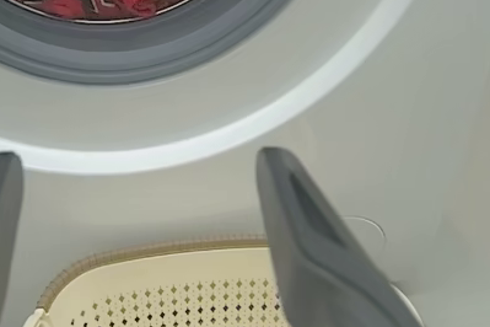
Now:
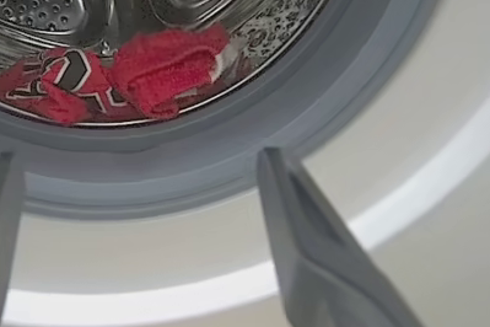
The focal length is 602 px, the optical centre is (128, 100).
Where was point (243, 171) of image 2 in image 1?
[204, 49]
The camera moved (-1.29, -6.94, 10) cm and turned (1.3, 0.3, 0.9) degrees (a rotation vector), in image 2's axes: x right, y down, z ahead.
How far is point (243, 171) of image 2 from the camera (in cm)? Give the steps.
Match in image 1: (204, 49)
Lens distortion: small
Without the rotation = (204, 49) rotated by (-1.3, -0.3, -0.9) degrees = (200, 62)
Parallax in y = 62 - 171 = -109 px
Pixels from centre = 62 - 100 = -38 px
Depth = (focal length × move down - pixels from centre × move ahead) / parallax = (602 × (-6.94) - (-38) × 10) / (-109) = (-4177.88 - (-380)) / (-109) = -3797.88 / (-109) = 34.8 cm
